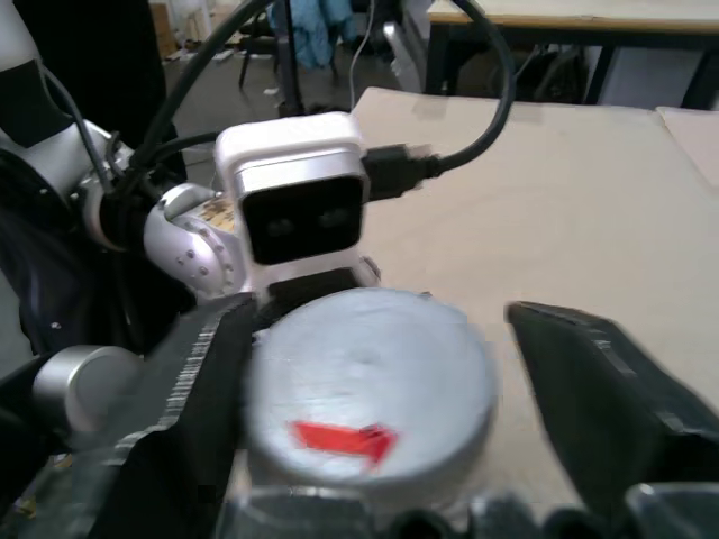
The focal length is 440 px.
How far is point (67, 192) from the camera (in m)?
0.286
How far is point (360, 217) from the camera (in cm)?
14.9
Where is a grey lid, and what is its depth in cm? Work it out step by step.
Position in the image: (363, 358)
Endpoints: (251, 387), (495, 387)
Size in the image = 495 − 251 = 244 px
Actual size ≈ 4.7 cm
Depth = focal length × actual size ÷ size in the image = 440 × 4.7 ÷ 244 = 8.5 cm
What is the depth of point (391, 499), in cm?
7.1
